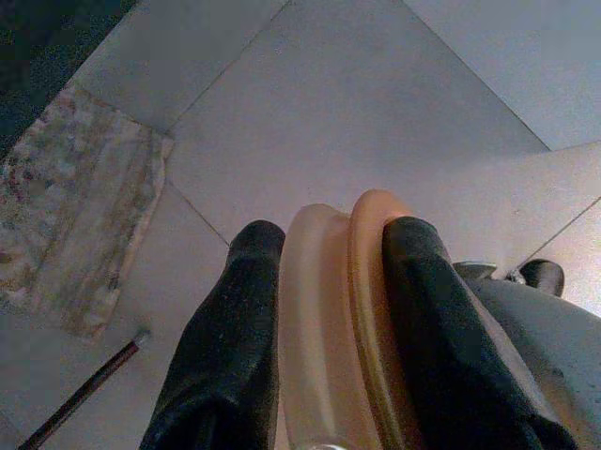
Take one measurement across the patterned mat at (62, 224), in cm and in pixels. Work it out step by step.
Real size ≈ 42.6 cm
Opposite edges: (27, 312), (110, 106)
Size in the image = √((110 − 27)² + (312 − 106)²) = 222 px
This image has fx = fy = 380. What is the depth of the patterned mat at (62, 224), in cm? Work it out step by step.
Depth = focal length × real size / size in the image = 380 × 42.6 / 222 = 72.9 cm
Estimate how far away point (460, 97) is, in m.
0.616
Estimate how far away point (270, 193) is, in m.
0.673
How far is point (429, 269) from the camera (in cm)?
7.0
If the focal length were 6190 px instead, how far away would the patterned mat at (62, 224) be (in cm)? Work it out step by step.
Depth = focal length × real size / size in the image = 6190 × 42.6 / 222 = 1187.8 cm
